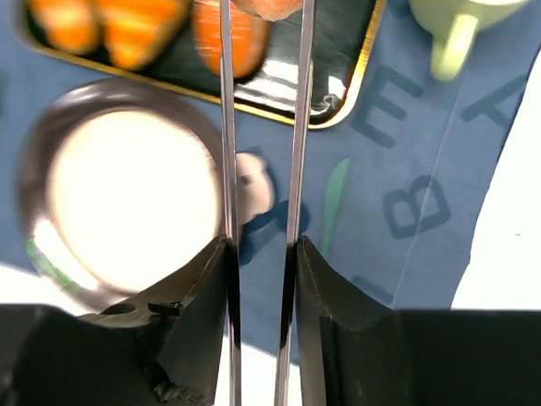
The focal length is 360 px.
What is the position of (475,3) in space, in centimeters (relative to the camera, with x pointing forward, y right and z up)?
(19.9, 11.6, 11.3)

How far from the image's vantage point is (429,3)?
236 millimetres

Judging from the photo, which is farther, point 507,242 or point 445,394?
point 507,242

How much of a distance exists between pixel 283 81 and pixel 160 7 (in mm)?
115

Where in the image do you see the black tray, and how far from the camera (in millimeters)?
(353,30), 295 millimeters

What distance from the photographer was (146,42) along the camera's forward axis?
0.304 meters

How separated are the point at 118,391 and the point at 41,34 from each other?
388mm

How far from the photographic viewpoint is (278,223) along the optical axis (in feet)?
1.098

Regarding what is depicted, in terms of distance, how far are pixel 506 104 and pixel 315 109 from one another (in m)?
0.155

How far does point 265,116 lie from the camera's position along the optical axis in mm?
319

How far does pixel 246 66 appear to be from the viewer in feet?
0.969

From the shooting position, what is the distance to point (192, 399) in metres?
0.083

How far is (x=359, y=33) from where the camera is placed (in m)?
0.294

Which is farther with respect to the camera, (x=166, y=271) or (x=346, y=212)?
(x=166, y=271)

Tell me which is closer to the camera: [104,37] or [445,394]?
[445,394]

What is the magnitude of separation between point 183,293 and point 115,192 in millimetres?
297

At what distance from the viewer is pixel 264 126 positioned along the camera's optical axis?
321 mm

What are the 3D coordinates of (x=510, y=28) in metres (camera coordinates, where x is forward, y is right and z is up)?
(0.279, 0.190, 0.138)
